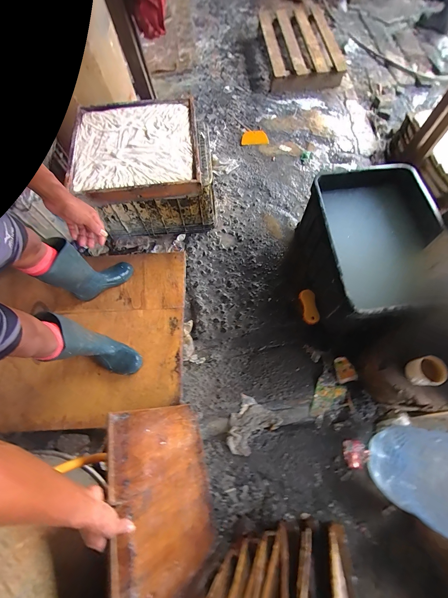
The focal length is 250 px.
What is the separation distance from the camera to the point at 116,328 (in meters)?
1.139

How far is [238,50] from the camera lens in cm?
180.4

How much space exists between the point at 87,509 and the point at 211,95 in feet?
7.050

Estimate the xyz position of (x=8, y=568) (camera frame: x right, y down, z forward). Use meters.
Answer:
(-0.421, 0.527, 0.498)

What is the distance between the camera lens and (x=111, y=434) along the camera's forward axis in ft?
1.905

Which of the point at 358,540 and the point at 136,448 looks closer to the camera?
the point at 136,448

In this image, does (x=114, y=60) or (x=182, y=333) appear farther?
(x=114, y=60)

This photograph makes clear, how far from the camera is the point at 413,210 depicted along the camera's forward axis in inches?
40.90

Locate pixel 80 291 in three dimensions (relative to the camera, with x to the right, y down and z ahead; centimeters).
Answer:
(-60.5, -3.3, 107.1)

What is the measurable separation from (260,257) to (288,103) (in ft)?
3.839

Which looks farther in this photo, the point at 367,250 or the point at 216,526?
the point at 367,250

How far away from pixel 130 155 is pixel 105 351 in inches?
30.52

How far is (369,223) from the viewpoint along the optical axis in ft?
3.783

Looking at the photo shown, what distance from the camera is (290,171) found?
1479 millimetres

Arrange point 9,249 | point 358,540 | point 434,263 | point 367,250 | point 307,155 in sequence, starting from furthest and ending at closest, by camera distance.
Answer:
1. point 307,155
2. point 367,250
3. point 434,263
4. point 358,540
5. point 9,249

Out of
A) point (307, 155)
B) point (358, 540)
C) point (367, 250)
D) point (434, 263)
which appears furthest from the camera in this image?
point (307, 155)

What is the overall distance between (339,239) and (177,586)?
131.6cm

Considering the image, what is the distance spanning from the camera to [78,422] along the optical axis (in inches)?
38.45

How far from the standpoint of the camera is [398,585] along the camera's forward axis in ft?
2.654

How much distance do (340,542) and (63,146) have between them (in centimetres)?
190.9

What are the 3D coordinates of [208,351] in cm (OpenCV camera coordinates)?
(-7.0, 22.9, 111.6)

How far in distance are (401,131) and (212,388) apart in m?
1.729

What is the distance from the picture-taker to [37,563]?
54.6cm
